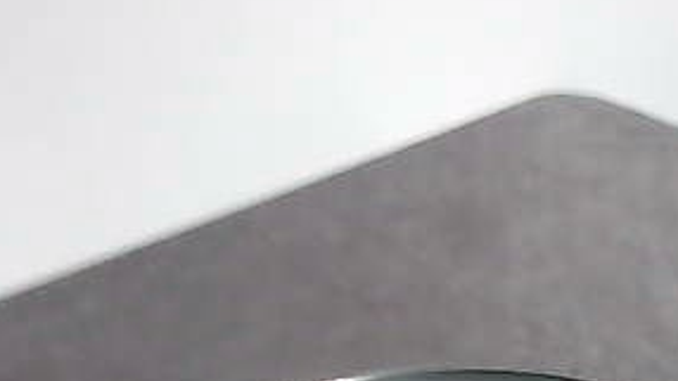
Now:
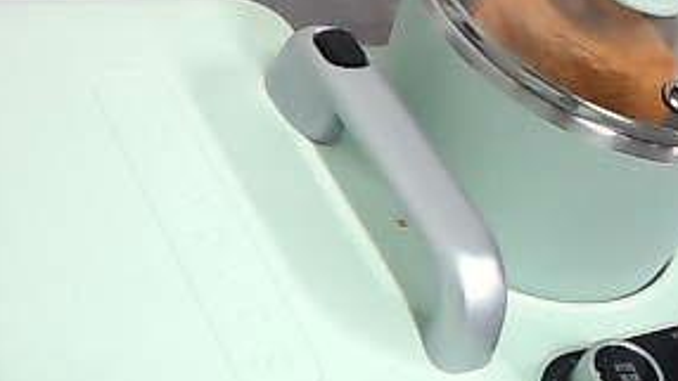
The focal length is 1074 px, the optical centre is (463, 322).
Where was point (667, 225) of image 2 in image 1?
out of view
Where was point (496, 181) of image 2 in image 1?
out of view
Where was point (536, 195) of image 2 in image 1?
out of view
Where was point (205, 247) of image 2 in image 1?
out of view
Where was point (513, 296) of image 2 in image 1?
out of view
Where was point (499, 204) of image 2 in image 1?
out of view
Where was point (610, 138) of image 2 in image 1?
out of view
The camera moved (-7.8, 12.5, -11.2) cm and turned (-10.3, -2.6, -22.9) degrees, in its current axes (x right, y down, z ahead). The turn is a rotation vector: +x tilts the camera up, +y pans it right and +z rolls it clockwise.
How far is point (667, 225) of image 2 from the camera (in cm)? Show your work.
In image 1: out of view, so can't triangulate
Depth ≈ 41.8 cm
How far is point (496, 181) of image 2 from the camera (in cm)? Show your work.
In image 1: out of view, so can't triangulate
Depth ≈ 39.6 cm
